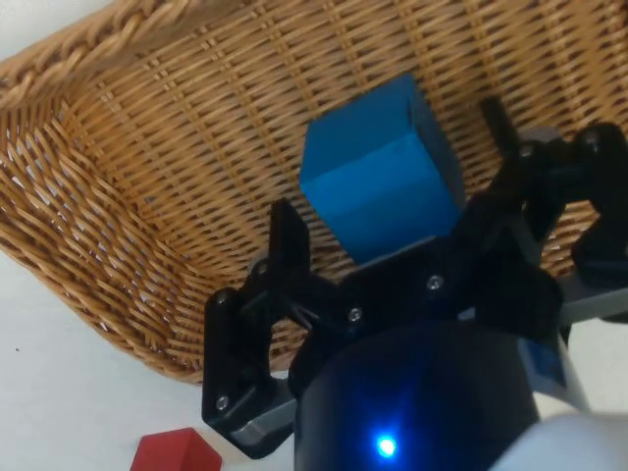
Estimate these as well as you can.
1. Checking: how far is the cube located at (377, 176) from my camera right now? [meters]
Around 0.22 meters.
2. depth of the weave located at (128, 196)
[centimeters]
Around 31 centimeters.
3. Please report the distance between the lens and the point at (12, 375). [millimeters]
Around 451 millimeters.
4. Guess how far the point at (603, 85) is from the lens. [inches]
Around 10 inches.
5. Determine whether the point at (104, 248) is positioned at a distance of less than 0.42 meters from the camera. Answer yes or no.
Yes.
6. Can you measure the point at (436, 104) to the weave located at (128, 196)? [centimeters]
Around 16 centimeters.
